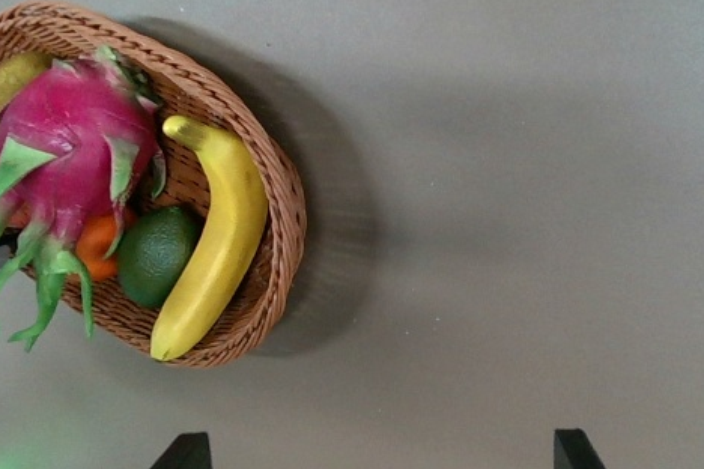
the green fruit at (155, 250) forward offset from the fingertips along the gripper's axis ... 286 mm
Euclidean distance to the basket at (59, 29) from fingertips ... 436 mm
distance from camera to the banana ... 431 mm
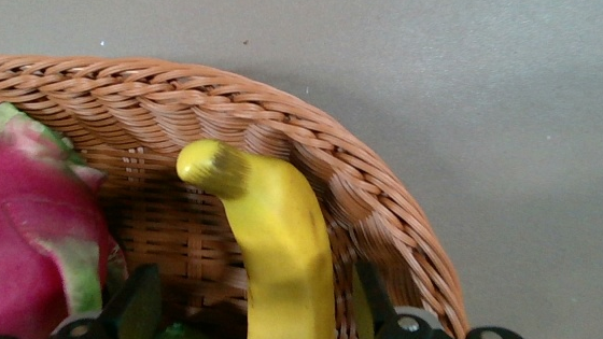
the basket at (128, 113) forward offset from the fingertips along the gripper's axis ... 33 mm
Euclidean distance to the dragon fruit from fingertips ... 88 mm
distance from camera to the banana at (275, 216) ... 164 mm
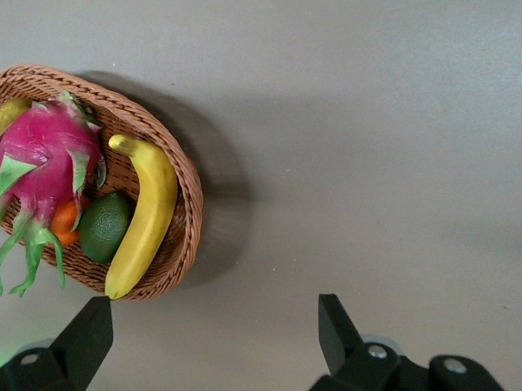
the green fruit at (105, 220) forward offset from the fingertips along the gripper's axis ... 240 mm
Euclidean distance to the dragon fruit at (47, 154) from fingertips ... 292 mm
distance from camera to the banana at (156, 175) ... 373 mm
